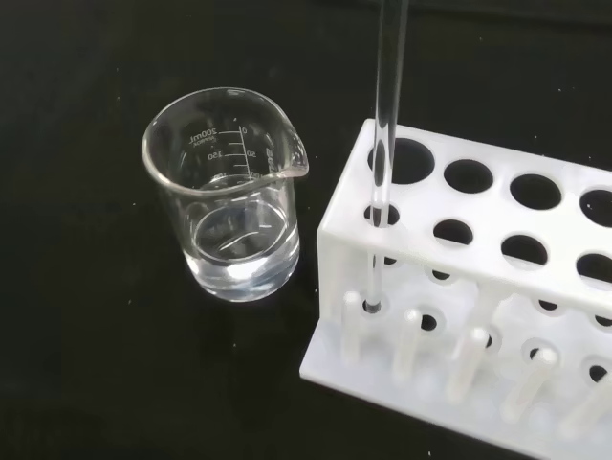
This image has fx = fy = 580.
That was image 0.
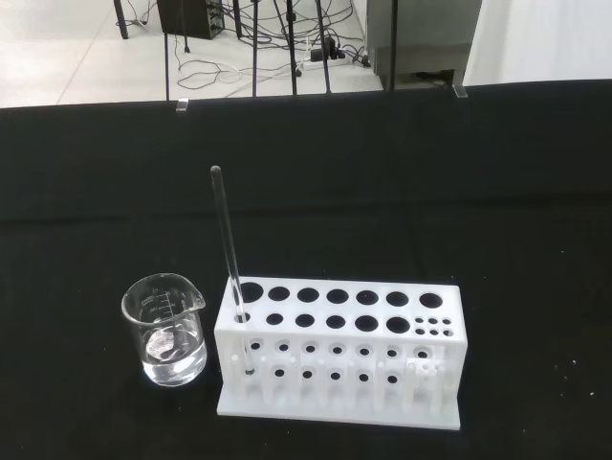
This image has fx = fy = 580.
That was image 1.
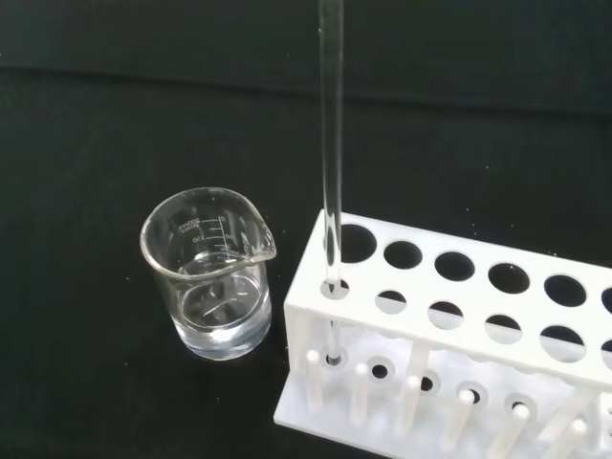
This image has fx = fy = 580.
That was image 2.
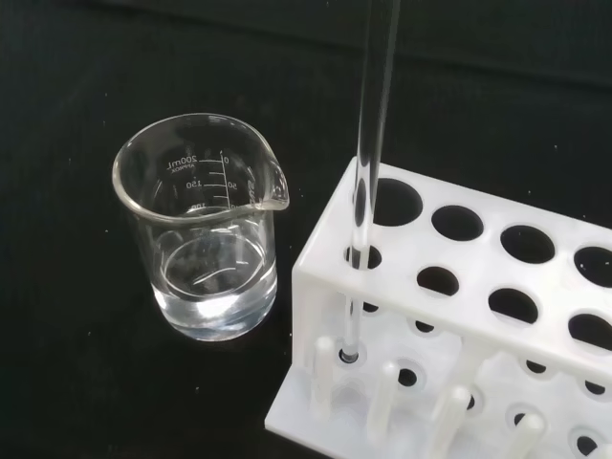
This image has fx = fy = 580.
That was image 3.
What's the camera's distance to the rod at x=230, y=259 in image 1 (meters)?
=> roughly 0.504 m
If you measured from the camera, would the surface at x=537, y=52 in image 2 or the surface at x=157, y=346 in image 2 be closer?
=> the surface at x=157, y=346 in image 2
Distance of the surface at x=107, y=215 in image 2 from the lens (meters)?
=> roughly 0.467 m
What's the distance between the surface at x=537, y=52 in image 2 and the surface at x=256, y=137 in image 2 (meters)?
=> roughly 0.299 m
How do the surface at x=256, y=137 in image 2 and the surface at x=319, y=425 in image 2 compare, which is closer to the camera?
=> the surface at x=319, y=425 in image 2
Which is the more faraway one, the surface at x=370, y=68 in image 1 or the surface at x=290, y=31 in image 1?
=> the surface at x=370, y=68 in image 1
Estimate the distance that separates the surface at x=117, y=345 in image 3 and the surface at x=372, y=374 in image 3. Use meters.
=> roughly 0.131 m
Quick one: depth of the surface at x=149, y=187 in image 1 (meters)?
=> roughly 0.857 m
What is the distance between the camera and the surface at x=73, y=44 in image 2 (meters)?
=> roughly 0.622 m
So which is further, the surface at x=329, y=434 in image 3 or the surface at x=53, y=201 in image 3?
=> the surface at x=53, y=201 in image 3
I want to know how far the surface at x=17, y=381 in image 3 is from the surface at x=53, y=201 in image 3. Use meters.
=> roughly 0.121 m
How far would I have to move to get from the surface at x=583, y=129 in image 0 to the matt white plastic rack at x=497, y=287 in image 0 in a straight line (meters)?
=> roughly 0.212 m
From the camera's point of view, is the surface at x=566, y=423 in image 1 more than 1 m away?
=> no
